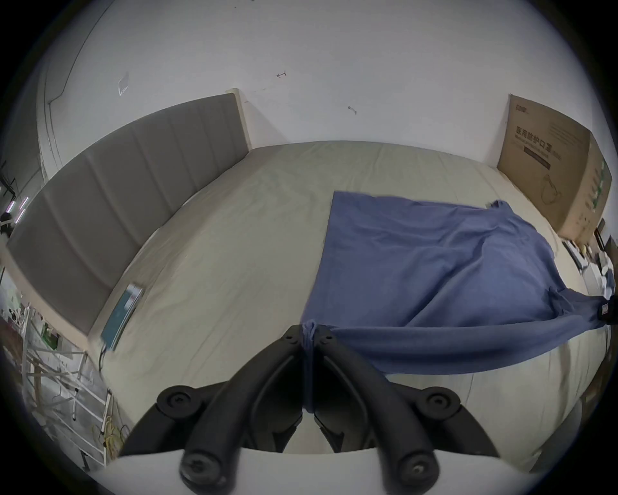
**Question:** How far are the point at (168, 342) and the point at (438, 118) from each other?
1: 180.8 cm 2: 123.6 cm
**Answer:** 2

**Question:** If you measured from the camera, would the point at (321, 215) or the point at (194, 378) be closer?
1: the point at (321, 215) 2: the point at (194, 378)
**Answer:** 2

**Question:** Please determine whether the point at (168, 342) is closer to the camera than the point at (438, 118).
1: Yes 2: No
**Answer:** 1

